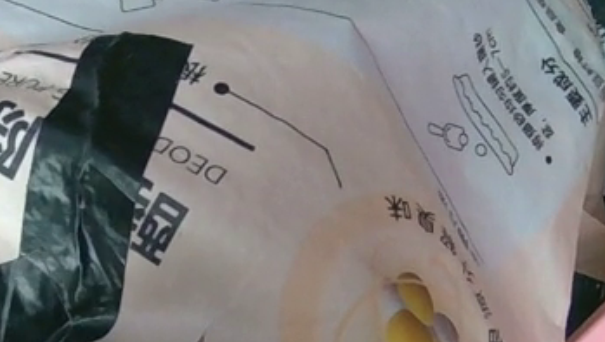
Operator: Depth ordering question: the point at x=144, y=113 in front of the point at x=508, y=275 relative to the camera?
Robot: Yes.
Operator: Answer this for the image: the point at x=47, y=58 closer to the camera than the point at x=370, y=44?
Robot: Yes.
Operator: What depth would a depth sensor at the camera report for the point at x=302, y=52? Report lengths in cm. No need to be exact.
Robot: Roughly 14 cm.
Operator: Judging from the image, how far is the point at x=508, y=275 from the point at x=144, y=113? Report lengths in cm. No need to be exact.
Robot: The distance is about 8 cm.
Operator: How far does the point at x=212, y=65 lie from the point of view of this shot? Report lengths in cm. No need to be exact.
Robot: Close to 13 cm.
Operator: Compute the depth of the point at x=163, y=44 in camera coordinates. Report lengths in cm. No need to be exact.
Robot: 13 cm, roughly.
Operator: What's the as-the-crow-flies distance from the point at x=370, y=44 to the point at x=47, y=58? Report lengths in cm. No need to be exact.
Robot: Straight line: 6 cm.
